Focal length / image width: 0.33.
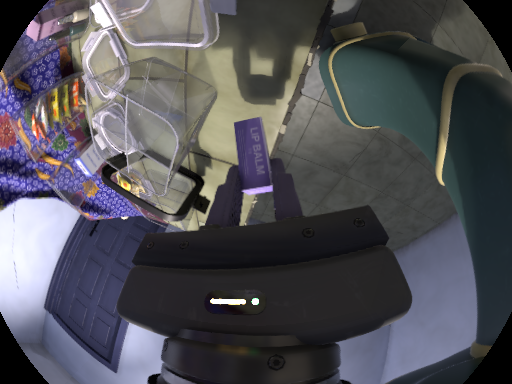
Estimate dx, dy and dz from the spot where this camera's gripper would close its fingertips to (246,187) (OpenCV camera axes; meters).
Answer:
(-0.008, 0.015, -0.016)

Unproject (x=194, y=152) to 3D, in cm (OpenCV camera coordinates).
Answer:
(-10.2, -6.6, 26.6)

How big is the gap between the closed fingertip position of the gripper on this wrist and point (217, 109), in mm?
110

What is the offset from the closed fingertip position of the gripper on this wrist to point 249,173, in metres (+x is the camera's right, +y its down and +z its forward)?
(-0.006, 0.004, -0.015)

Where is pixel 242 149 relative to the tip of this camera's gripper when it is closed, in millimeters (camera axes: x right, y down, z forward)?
(-12, -17, -12)

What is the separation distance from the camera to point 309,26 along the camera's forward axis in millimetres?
99

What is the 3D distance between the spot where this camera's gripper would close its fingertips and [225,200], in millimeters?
55

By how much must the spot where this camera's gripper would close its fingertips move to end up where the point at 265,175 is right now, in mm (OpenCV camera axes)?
(7, 6, -18)

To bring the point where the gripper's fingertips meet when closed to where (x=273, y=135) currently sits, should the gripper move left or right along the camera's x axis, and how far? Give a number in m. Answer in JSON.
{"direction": "right", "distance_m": 0.022}

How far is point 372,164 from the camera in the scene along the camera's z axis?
3.100ft

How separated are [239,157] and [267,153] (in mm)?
23

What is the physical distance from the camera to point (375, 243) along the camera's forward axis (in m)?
0.047

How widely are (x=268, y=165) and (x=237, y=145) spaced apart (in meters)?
0.032

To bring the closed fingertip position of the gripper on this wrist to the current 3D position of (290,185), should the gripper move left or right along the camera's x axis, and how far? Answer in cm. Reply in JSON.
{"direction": "right", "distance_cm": 2.1}

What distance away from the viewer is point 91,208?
0.394 meters

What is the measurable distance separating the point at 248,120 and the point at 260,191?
65 millimetres

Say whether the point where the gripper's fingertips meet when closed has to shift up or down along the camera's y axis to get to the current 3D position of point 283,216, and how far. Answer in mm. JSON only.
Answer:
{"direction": "down", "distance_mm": 31}

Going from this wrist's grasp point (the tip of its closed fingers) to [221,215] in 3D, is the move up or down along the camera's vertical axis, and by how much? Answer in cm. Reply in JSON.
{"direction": "down", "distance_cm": 3.2}

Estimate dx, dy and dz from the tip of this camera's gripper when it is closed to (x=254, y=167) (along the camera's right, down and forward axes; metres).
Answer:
(-0.002, -0.001, -0.015)

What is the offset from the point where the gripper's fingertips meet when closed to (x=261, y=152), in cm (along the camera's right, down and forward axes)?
(0.4, -1.4, -1.5)
